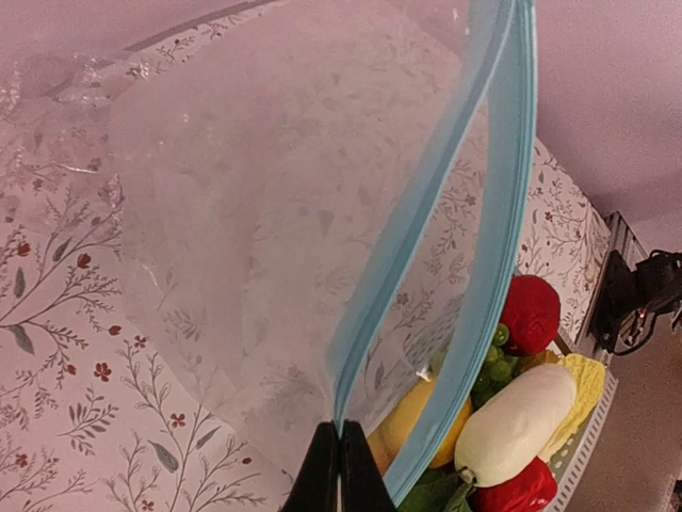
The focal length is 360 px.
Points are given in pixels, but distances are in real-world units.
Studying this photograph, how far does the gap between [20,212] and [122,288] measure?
0.15 metres

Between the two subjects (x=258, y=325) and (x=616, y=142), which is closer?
(x=258, y=325)

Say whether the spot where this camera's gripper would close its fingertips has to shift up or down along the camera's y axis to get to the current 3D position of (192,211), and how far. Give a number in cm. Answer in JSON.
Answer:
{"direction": "up", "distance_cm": 9.2}

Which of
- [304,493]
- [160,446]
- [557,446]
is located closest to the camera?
[304,493]

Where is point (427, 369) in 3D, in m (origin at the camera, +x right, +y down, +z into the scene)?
(0.070, 0.092, 0.267)

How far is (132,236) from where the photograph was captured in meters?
0.32

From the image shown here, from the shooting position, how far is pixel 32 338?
246mm

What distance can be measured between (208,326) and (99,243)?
0.14 meters

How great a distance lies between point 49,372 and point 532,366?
0.43 metres

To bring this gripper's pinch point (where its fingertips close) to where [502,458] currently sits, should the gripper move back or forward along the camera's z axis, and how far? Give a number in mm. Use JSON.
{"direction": "forward", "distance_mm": 93}

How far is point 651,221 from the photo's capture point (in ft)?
1.80

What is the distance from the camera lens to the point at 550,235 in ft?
1.61

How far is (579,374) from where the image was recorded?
0.949 ft

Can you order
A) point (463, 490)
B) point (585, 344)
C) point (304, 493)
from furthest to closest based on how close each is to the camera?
point (585, 344)
point (463, 490)
point (304, 493)

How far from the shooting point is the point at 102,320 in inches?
10.88

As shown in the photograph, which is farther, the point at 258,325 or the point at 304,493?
the point at 258,325

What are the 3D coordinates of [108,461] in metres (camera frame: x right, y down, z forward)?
(-0.197, 0.180, 0.234)

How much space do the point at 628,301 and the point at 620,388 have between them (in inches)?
5.65

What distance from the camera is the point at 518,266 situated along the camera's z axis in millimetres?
446

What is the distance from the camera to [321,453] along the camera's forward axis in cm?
7.4

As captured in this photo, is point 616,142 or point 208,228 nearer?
point 208,228

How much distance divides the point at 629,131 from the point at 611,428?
1.656ft

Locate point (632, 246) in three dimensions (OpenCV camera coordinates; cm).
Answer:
(60.7, -0.9, 57.9)

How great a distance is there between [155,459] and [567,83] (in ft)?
2.61

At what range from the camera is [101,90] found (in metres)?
0.35

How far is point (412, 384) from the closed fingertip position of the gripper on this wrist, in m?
0.18

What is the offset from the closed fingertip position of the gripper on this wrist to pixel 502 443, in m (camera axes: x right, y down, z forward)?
(0.103, 0.068, 0.097)
